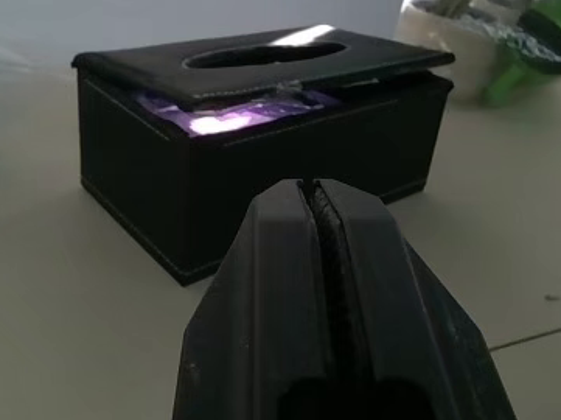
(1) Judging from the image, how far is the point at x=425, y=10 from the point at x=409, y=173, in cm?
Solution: 21 cm
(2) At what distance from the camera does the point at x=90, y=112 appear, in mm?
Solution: 310 mm
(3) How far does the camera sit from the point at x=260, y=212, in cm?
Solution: 8 cm
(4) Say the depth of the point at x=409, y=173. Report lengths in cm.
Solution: 38 cm
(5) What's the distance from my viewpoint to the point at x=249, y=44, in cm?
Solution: 35 cm
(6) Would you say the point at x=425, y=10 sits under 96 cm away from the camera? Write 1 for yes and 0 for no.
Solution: 1
